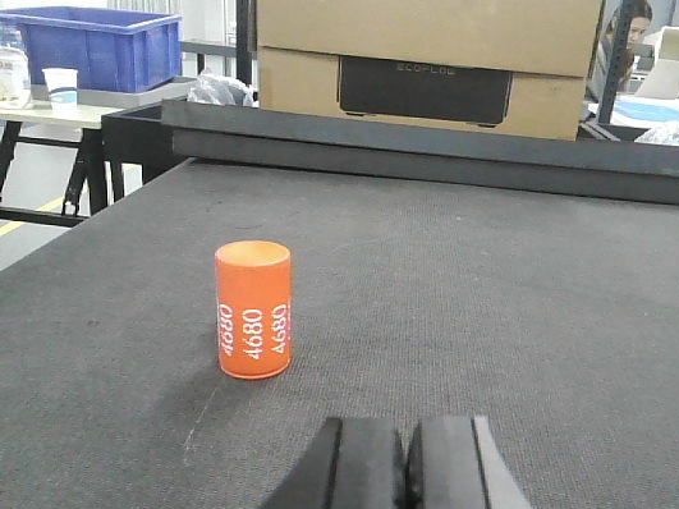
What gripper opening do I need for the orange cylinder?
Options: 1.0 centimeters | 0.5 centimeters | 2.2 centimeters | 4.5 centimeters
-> 4.5 centimeters
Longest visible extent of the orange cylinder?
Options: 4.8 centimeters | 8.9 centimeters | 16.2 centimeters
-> 8.9 centimeters
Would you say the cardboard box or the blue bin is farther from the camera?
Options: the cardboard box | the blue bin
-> the blue bin
